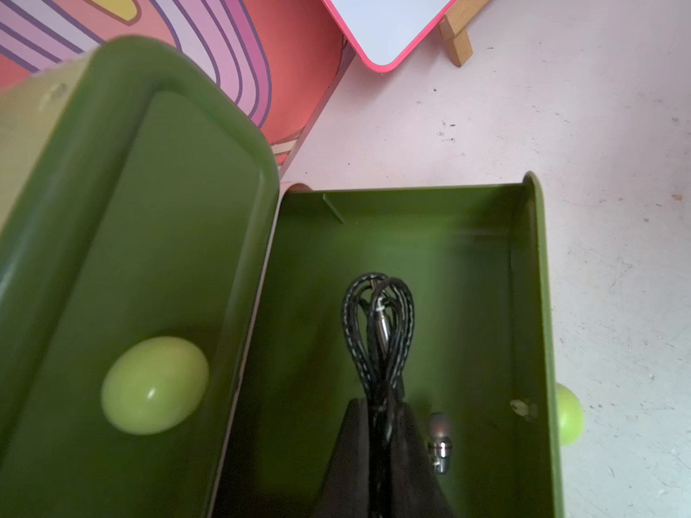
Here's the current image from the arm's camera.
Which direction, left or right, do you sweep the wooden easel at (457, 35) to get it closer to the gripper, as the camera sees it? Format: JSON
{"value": "left"}
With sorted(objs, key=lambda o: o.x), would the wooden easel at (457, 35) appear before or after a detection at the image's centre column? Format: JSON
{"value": "after"}
